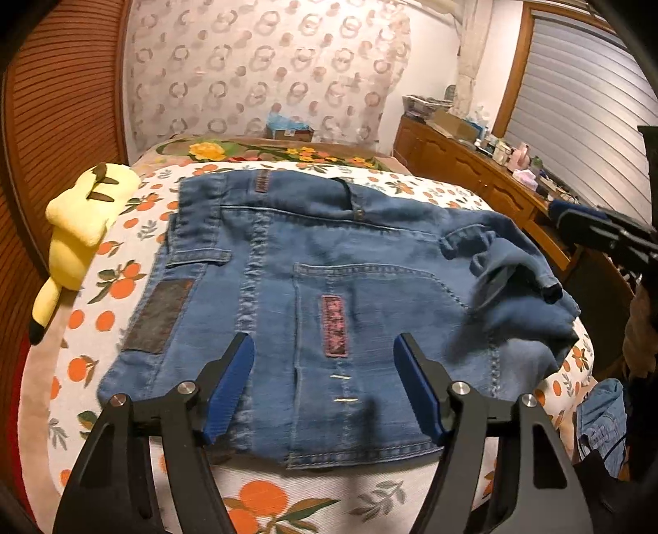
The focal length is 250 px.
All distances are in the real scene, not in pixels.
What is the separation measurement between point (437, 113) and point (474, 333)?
1999 mm

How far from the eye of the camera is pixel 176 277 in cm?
17.0

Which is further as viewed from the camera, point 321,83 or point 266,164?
point 321,83

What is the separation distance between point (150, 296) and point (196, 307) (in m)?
0.05

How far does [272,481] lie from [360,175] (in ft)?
1.37

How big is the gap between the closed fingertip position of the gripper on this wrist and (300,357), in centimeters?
2.8

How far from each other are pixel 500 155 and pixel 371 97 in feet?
3.60

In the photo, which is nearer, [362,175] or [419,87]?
[362,175]

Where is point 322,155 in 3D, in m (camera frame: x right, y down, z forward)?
(0.001, -0.622, 1.205)

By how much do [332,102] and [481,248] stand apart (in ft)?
6.36

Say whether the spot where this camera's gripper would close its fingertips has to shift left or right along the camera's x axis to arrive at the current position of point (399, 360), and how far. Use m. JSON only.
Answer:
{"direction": "right", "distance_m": 0.035}

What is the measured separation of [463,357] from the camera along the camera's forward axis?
159 millimetres

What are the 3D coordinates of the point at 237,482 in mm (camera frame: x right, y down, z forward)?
(-46, 113, 100)

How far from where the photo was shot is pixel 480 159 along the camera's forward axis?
4.018ft

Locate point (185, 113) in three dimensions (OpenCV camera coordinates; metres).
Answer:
(-1.036, -1.239, 1.433)

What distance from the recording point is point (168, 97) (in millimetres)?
1299

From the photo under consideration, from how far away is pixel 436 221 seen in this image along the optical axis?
0.923 ft

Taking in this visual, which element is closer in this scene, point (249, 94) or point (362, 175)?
point (362, 175)

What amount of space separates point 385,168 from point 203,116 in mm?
1410

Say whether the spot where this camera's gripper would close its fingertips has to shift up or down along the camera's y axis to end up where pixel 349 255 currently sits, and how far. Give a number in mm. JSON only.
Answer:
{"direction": "up", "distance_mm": 52}

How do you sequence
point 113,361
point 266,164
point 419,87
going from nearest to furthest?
point 113,361 → point 266,164 → point 419,87

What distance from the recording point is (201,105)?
4.709 feet

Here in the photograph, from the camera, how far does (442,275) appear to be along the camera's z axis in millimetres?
227

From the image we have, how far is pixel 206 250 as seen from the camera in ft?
0.61

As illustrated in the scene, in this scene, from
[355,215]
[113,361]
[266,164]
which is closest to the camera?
[113,361]

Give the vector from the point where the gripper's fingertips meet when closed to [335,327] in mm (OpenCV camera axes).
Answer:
(9, -1, 36)

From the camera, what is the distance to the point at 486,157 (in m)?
1.31
